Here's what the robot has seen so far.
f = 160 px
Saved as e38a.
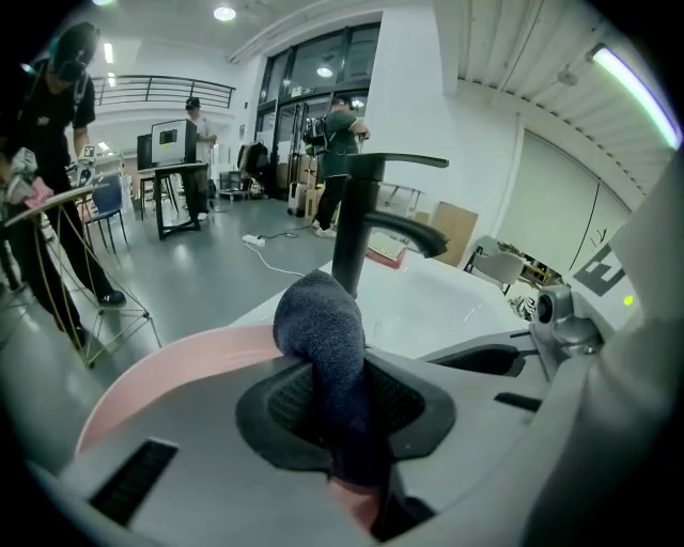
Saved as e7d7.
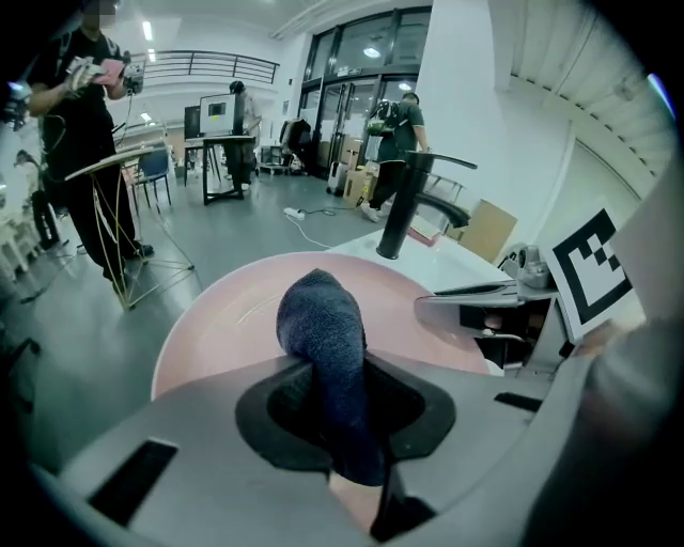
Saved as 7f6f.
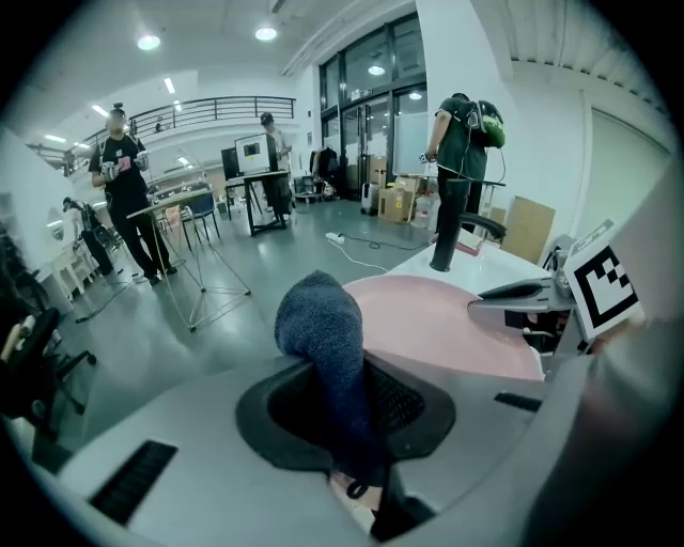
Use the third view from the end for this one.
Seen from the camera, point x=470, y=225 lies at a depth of 201.3 cm.
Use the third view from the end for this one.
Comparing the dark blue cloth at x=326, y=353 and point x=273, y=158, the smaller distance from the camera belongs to the dark blue cloth at x=326, y=353.
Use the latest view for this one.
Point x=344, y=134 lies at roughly 340.6 cm from the camera.
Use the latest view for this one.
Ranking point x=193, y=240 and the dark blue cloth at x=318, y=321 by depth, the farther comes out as point x=193, y=240.
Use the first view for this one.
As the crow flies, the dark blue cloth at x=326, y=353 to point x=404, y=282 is 25.5 cm.
